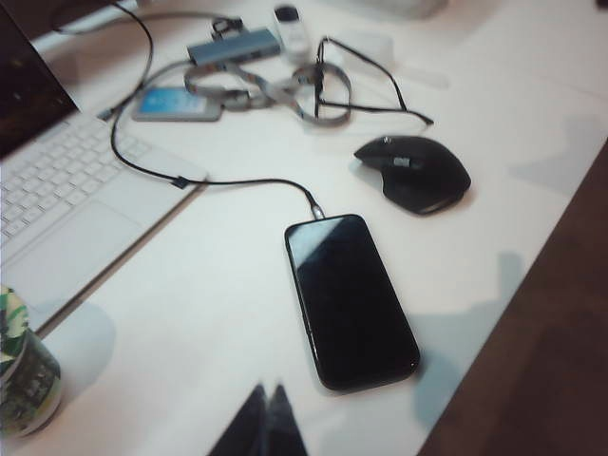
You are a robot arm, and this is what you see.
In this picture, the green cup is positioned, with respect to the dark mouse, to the left.
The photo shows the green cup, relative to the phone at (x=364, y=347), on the left.
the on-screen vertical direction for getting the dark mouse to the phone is down
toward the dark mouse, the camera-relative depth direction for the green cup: farther
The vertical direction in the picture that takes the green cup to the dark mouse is up.
